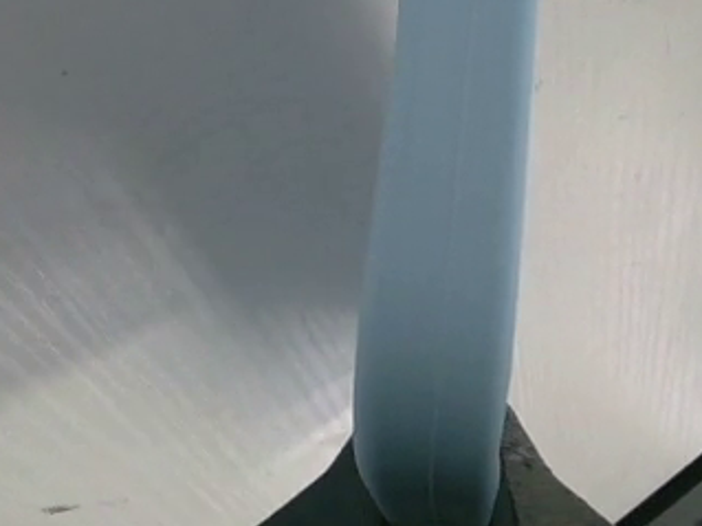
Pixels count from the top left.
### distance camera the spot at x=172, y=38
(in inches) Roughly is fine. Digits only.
5

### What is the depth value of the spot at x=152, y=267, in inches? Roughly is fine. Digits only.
6

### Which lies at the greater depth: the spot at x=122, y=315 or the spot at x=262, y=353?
spot at x=262, y=353

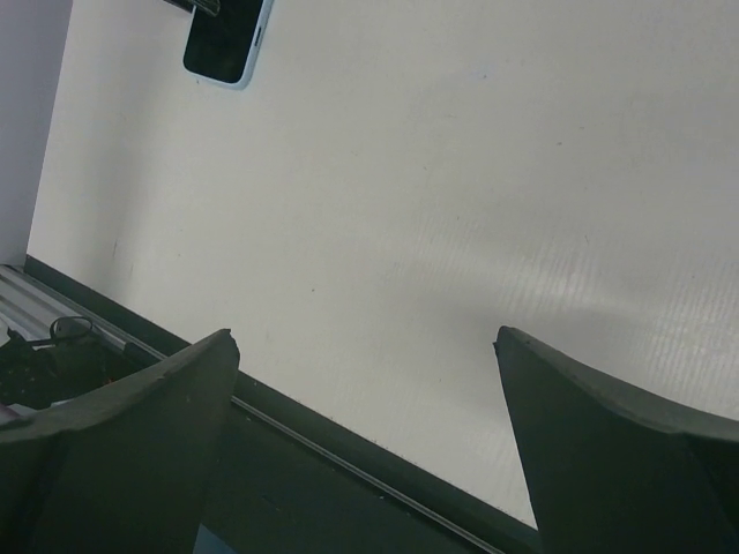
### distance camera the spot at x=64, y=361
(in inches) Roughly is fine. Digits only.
19

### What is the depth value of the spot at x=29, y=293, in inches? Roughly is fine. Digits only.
25

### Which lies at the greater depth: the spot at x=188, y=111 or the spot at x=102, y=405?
spot at x=188, y=111

